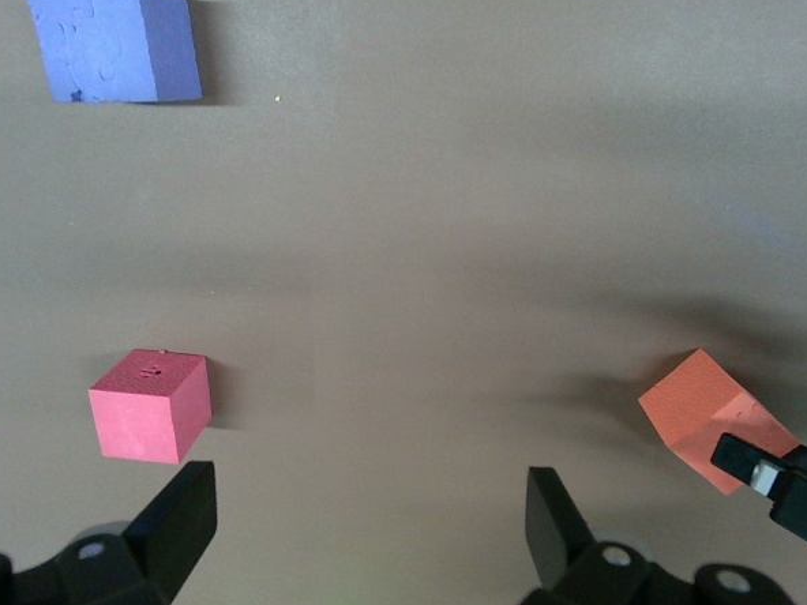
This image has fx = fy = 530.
**Question:** With the orange block near column 708, row 413 as the goal, is the required motion of the pinkish-red cube near column 151, row 405 to the left or to the right in the image?
**Answer:** right

**Question:** Would moving the gripper left take it away from the purple-blue cube near column 108, row 41? Answer yes or no.
**Answer:** no

**Question:** Down or up in the picture: which way must the purple-blue cube near column 108, row 41 go to end up at the orange block near column 708, row 413?
**Answer:** down

